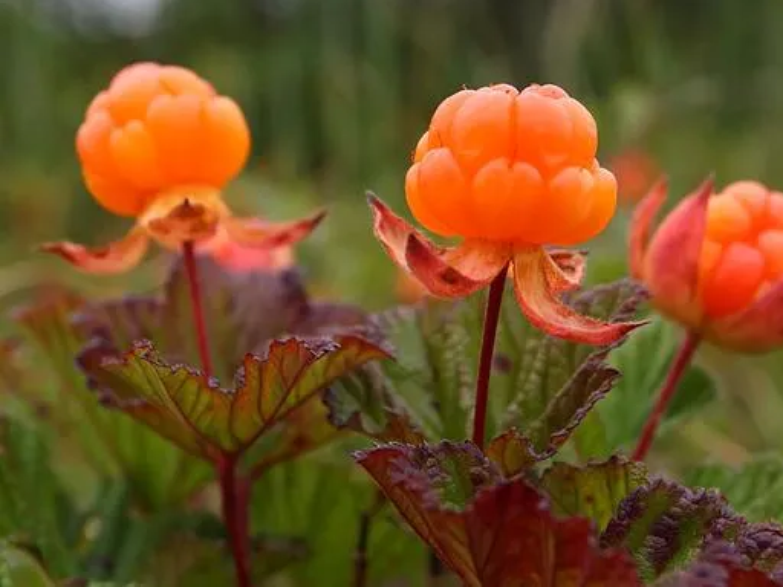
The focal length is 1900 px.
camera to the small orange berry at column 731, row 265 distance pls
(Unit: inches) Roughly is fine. 8 in
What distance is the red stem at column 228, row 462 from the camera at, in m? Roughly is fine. 0.19 m
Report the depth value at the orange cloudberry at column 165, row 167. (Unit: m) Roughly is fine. 0.20 m
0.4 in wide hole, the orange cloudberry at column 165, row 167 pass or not no
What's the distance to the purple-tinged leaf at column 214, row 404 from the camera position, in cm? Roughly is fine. 18 cm
